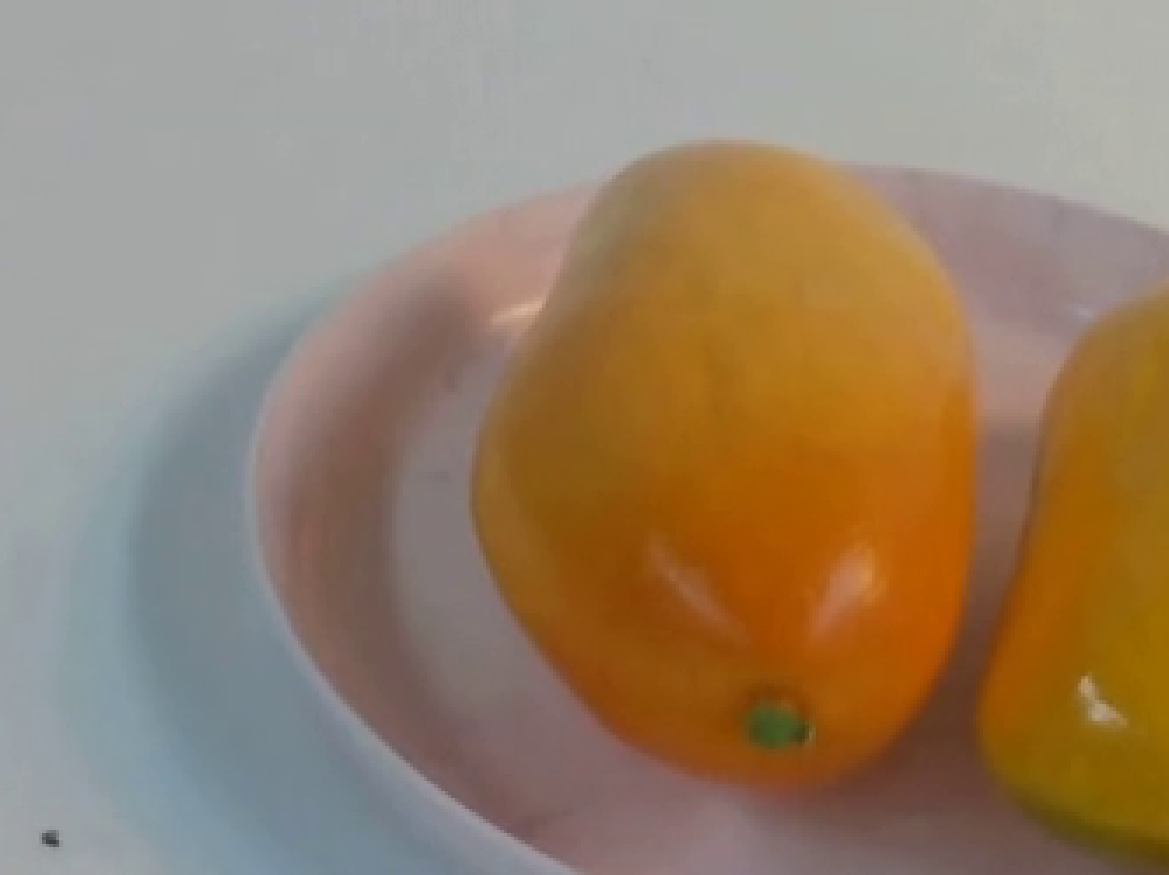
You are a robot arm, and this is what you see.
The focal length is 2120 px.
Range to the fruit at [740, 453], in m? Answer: 0.256 m
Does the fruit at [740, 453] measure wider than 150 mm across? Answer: no
